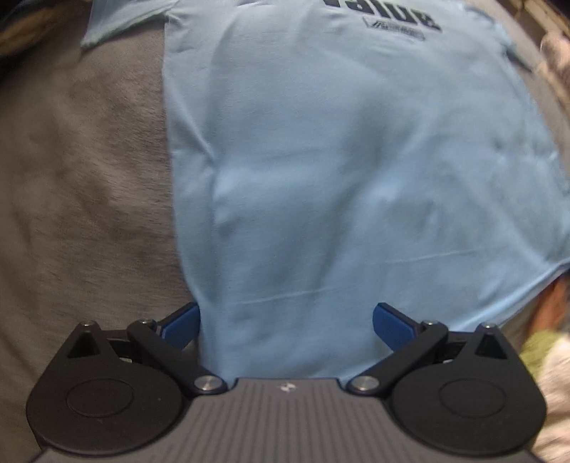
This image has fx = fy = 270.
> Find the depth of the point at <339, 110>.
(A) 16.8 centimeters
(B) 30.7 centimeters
(A)
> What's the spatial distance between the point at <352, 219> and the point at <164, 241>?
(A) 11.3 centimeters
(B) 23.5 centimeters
(A)
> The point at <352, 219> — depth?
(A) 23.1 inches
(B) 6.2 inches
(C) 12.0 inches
(B)
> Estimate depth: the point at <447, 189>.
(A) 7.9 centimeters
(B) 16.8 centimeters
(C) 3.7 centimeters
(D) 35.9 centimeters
(B)
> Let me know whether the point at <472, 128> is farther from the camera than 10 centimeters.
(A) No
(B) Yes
(B)
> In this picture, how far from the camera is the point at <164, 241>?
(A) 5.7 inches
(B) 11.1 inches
(A)
